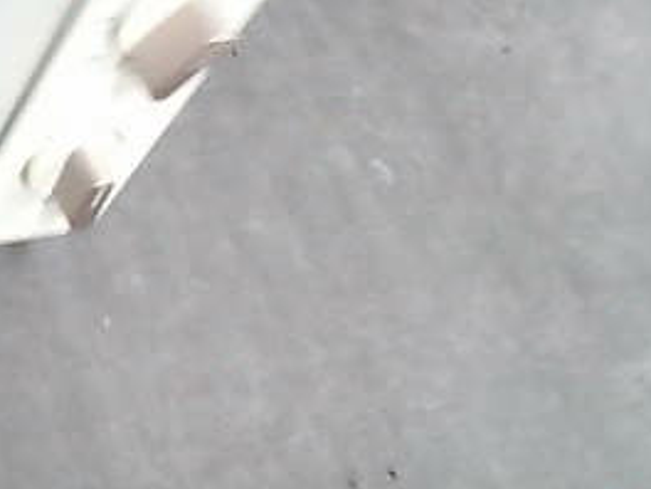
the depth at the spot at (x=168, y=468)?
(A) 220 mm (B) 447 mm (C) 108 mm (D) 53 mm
(B) 447 mm
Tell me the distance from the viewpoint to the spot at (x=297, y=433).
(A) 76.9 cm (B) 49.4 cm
(B) 49.4 cm
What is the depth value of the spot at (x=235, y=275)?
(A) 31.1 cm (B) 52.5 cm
(B) 52.5 cm
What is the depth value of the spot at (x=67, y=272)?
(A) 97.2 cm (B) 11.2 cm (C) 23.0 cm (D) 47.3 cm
(D) 47.3 cm
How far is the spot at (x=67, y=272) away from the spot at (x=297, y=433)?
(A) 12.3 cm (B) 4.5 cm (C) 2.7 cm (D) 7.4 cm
(A) 12.3 cm
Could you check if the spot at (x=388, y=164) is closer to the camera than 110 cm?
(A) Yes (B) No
(A) Yes
